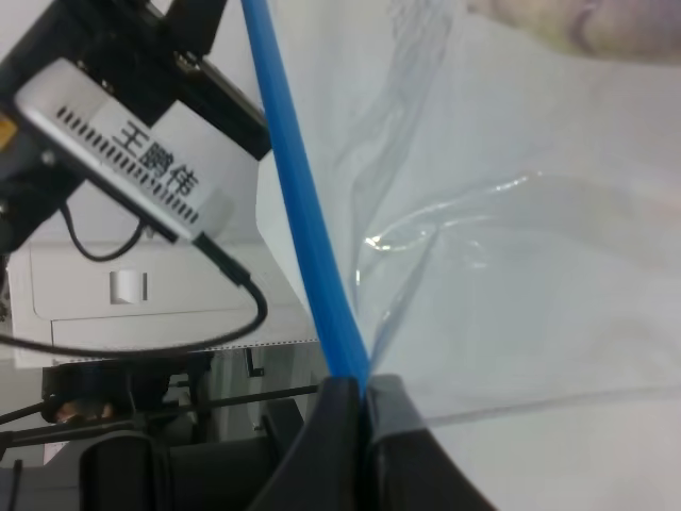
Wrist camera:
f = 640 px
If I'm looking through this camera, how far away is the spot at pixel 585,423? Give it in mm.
295 millimetres
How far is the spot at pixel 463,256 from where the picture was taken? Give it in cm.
37 centimetres
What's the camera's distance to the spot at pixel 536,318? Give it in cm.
32 centimetres
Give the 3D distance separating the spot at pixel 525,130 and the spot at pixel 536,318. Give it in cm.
10 centimetres
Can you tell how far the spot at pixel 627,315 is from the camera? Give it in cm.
28 centimetres
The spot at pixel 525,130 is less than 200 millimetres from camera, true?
no
